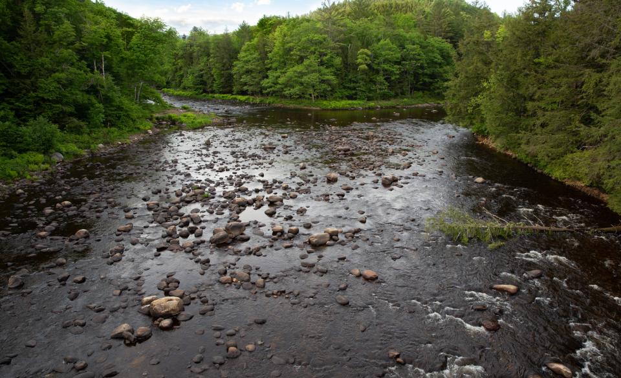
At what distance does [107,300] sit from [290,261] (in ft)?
21.0

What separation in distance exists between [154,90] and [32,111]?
23.3m

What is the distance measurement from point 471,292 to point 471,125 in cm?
3431

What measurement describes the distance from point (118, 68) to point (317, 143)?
2606cm

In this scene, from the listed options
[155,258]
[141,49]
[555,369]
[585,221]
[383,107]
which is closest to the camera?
[555,369]

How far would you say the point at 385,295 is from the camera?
11438 mm

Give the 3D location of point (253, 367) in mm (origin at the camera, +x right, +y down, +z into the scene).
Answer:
(-1469, 4625, 8656)

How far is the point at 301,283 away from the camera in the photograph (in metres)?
12.2

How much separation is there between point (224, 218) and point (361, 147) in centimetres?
1938

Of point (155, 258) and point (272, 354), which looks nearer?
point (272, 354)

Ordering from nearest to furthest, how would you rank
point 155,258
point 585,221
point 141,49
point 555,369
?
point 555,369 < point 155,258 < point 585,221 < point 141,49

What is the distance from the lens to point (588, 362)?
342 inches

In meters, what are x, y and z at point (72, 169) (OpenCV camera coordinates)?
(-17.62, -1.46, 24.66)

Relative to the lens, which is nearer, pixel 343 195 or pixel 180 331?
pixel 180 331

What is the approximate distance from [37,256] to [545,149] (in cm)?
2853

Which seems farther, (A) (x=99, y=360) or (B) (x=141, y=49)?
(B) (x=141, y=49)

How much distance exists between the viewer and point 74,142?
29062mm

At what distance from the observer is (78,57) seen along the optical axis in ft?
104

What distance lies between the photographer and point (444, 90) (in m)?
76.6

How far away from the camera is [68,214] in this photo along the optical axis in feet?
56.2

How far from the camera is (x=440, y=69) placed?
77625mm

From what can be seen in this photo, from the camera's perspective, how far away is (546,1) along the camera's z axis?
2478cm

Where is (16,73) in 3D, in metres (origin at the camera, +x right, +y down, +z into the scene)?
(-23.52, -9.24, 26.69)
